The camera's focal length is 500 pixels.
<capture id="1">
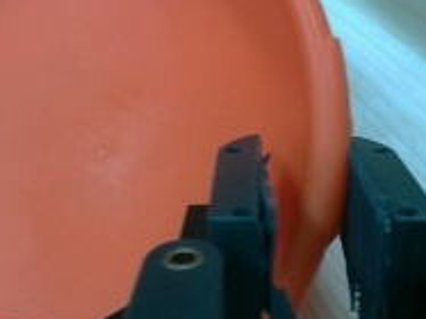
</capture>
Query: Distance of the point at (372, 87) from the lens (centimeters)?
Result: 15.4
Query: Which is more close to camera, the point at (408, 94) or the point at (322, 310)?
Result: point at (322, 310)
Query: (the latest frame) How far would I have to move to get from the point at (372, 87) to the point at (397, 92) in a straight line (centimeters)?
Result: 0.8
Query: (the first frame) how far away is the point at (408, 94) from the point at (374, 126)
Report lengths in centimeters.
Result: 1.6
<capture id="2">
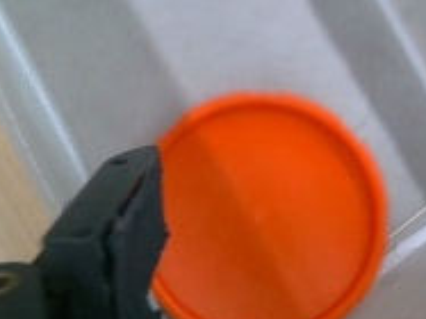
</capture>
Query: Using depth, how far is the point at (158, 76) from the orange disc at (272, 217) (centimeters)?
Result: 11.6
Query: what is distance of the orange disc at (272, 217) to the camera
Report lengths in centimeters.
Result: 31.5
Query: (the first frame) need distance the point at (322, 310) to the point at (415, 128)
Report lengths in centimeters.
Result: 6.1
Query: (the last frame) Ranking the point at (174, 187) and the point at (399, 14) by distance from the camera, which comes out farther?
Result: point at (399, 14)
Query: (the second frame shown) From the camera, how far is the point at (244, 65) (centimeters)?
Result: 33.5
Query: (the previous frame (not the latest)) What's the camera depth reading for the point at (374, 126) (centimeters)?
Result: 14.7
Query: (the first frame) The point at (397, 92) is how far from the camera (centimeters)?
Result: 15.1
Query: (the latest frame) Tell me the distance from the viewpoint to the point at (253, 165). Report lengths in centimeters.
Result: 31.9
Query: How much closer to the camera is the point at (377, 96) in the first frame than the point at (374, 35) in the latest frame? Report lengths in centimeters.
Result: 20.8
